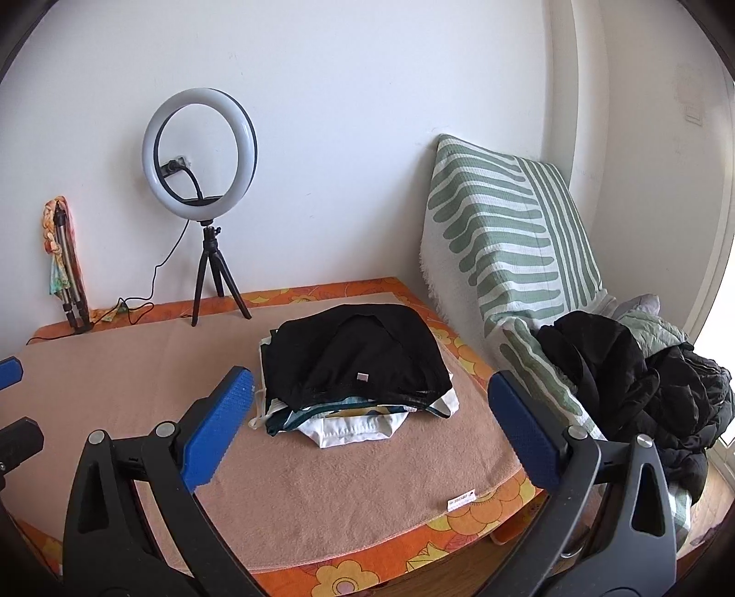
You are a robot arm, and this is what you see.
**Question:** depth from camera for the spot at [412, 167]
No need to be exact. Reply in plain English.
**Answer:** The distance between the lens and the spot at [412, 167] is 704 millimetres.

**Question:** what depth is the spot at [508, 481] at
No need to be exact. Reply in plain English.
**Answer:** The spot at [508, 481] has a depth from the camera of 280 millimetres.

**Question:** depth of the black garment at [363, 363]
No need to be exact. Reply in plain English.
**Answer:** The depth of the black garment at [363, 363] is 366 millimetres.

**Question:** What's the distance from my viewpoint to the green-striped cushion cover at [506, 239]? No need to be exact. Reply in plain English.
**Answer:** The scene depth at the green-striped cushion cover at [506, 239] is 650 millimetres.

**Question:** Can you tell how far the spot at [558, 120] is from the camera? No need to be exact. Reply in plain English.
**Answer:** The image puts the spot at [558, 120] at a depth of 775 millimetres.

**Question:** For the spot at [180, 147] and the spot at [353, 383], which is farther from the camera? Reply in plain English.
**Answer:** As for the spot at [180, 147] and the spot at [353, 383], the farther away is the spot at [180, 147].

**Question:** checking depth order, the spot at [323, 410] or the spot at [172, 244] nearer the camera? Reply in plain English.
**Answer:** When the spot at [323, 410] and the spot at [172, 244] are compared by distance to the camera, the closer is the spot at [323, 410].

